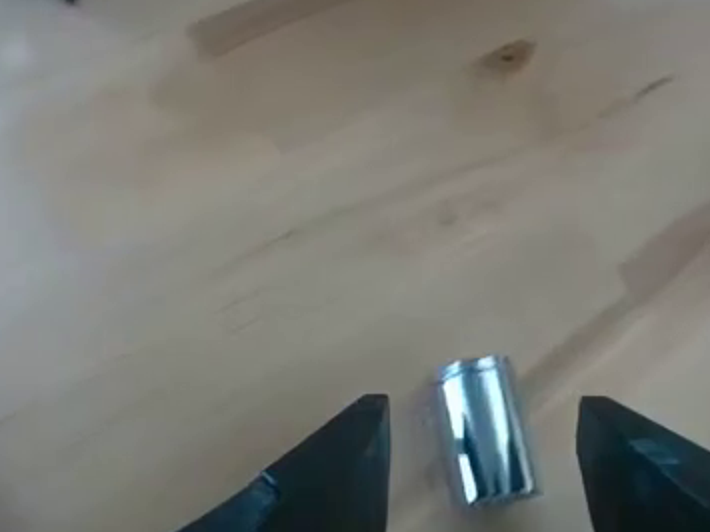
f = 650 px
Operator: the socket @ (481, 433), width
Robot: 1.5 cm.
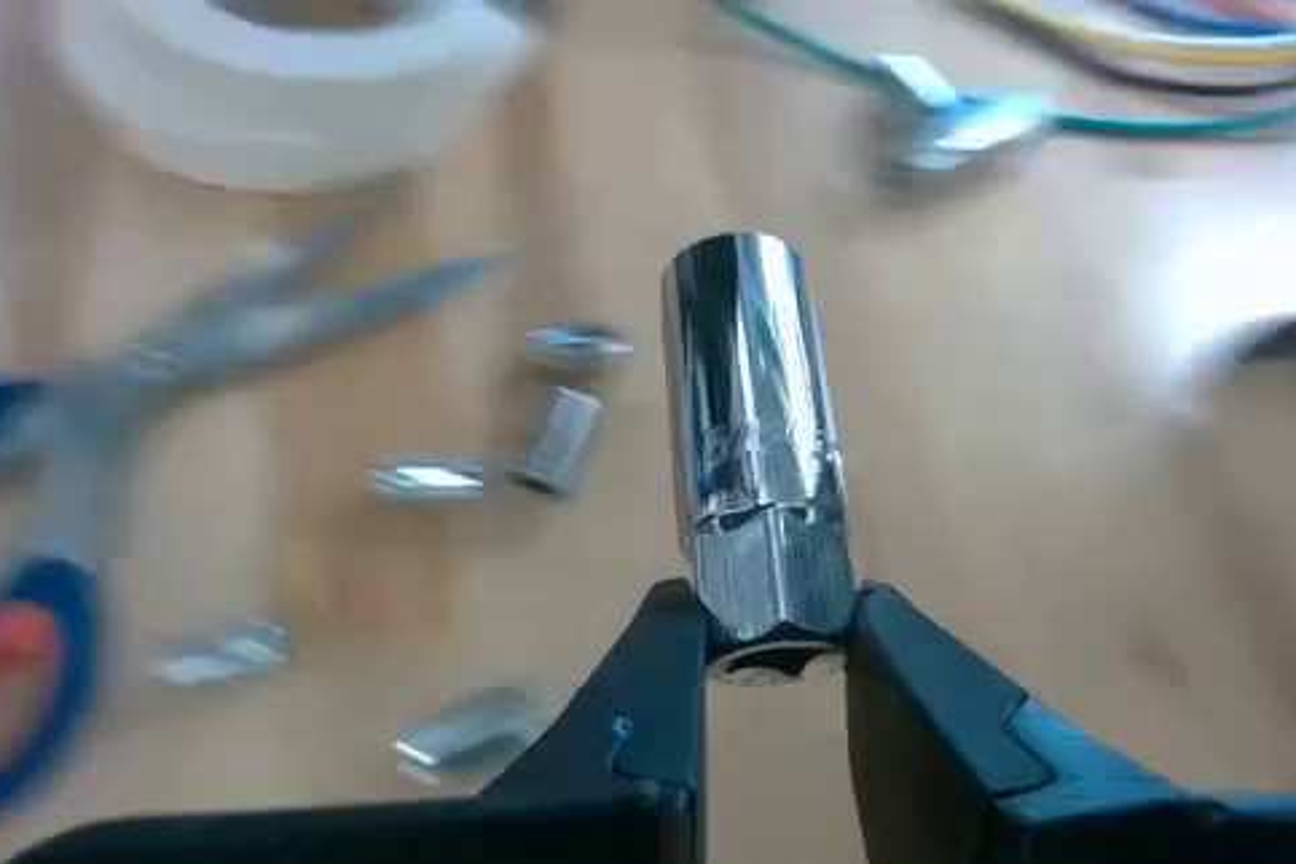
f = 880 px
Operator: the silver socket @ (747, 444), width
A: 3.7 cm B: 2.0 cm
Robot: B: 2.0 cm
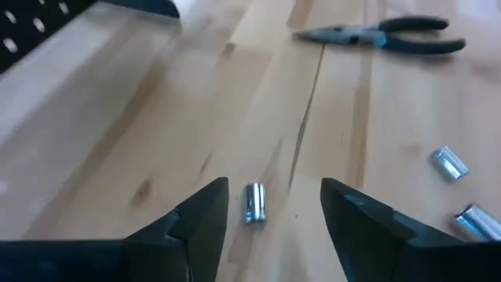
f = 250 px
Operator: the small silver socket @ (254, 204), width
A: 5.4 cm B: 1.2 cm C: 2.6 cm
Robot: B: 1.2 cm
